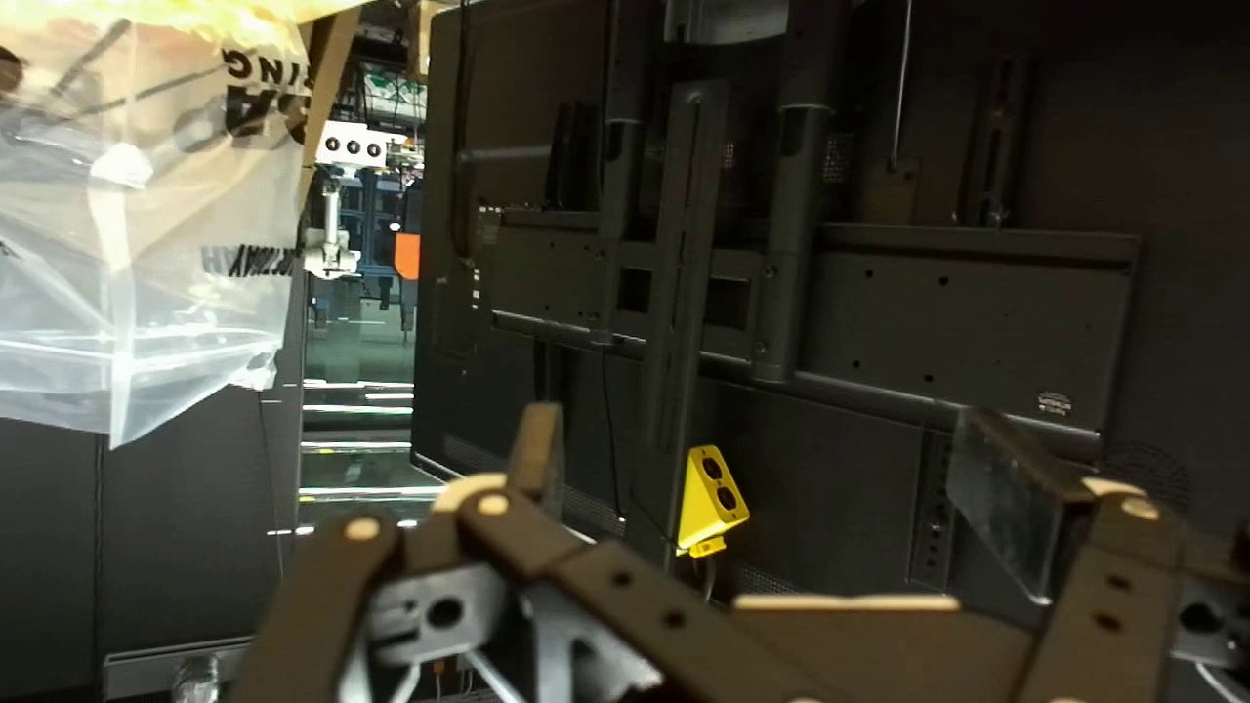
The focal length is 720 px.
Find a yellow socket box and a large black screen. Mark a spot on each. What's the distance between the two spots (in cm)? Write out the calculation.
Yellow socket box: pixel (712, 499), depth ≈ 80.6 cm
Large black screen: pixel (879, 469), depth ≈ 71.5 cm
Offset in the image plane ≈ 16.3 cm
Depth offset = 80.6 - 71.5 = 9.1 cm
Total distance = sqrt(offset in the image plane^2 + depth offset^2) = sqrt(16.3^2 + 9.1^2) = 18.7 cm
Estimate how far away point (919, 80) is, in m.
0.691
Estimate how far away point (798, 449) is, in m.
0.781
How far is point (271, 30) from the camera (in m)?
0.534
